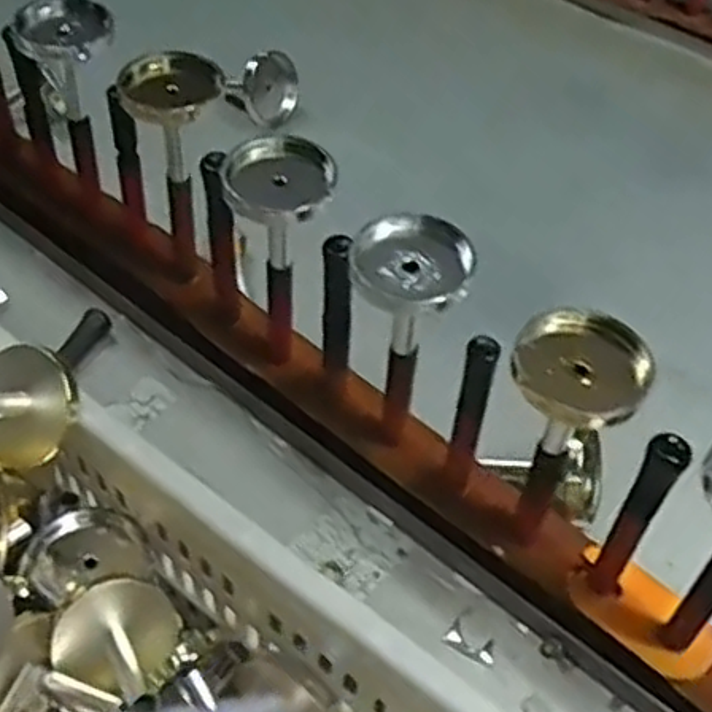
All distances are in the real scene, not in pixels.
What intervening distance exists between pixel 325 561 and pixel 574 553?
148mm

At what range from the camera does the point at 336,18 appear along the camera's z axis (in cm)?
101.5

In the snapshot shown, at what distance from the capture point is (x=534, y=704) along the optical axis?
0.52m

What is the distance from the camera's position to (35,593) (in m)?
0.51

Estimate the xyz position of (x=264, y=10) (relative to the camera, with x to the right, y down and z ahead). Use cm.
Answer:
(-9.9, -37.4, 100.9)

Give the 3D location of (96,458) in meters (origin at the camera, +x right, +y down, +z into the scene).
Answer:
(-0.144, 0.057, 0.521)

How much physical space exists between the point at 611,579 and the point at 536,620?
0.05 meters

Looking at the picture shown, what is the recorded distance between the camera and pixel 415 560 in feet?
1.93

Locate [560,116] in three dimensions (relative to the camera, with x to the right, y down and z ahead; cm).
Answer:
(20.0, -23.5, 92.6)

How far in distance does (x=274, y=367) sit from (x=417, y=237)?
7.38 inches

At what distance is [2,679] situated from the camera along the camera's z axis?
467mm

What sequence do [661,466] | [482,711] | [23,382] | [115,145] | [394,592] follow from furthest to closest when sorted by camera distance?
[115,145] → [394,592] → [23,382] → [661,466] → [482,711]

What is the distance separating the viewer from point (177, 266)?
2.274 ft

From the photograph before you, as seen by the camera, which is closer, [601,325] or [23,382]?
[601,325]

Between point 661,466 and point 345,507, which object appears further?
point 345,507

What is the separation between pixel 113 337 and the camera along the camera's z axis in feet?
2.29

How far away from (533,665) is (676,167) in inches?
20.93

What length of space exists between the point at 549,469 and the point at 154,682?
0.769 feet

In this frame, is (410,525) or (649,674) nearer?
(649,674)

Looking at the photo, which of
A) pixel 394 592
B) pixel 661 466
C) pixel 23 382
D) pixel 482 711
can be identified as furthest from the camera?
pixel 394 592

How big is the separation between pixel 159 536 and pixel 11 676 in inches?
4.05

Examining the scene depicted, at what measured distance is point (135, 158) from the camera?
2.216 feet

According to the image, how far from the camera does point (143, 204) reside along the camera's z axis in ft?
2.33
